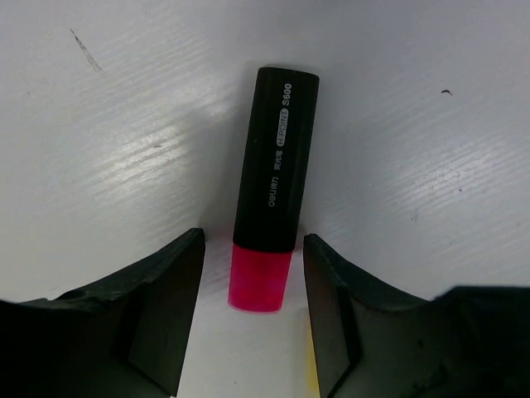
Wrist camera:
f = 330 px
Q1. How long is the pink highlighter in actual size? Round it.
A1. Around 10 cm, longest side.

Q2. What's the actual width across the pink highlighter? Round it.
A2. Approximately 3 cm.

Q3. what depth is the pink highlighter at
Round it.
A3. Estimated at 12 cm.

